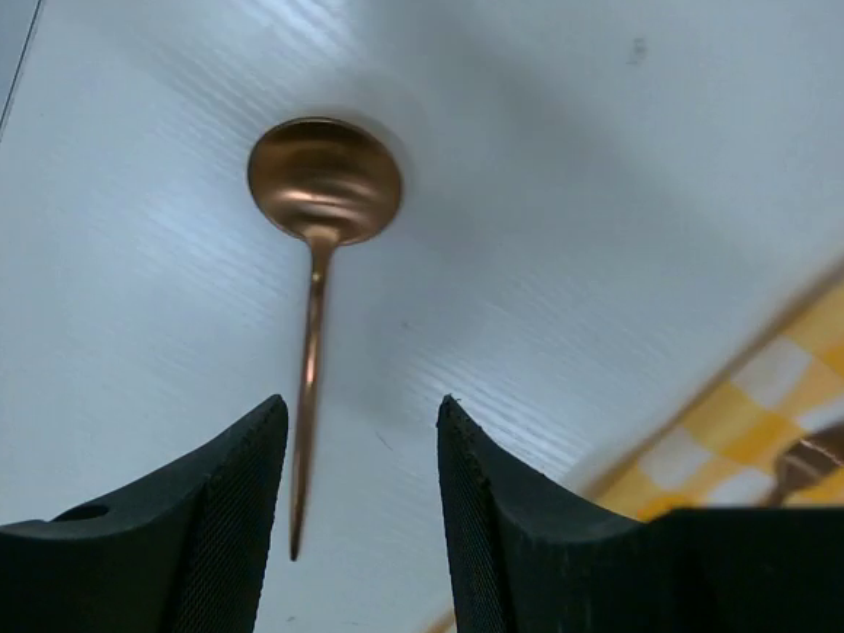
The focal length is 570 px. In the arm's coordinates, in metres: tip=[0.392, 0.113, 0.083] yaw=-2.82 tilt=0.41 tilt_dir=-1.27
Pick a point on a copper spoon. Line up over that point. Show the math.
Copper spoon: at (325, 181)
Spot straight below the gripper: (364, 295)
Gap right in the image ≈ -0.011 m
Gap up in the image ≈ 0.047 m
Image right, in the arm's axes = (cos(yaw), sin(yaw)) = (cos(-2.82), sin(-2.82)) = (-0.949, -0.316)
Image up, in the arm's axes = (-sin(yaw), cos(yaw)) = (0.316, -0.949)
Move = gap right · image right + gap up · image up = -0.011 · (-0.949, -0.316) + 0.047 · (0.316, -0.949) = (0.025, -0.041) m
Target = tip + move = (0.392, 0.113) + (0.025, -0.041) = (0.417, 0.072) m
Distance to move = √(0.025² + (-0.041)²) = 0.048 m
Lined up to begin with (within 0.02 m)? 0.048 ≥ 0.02, so no
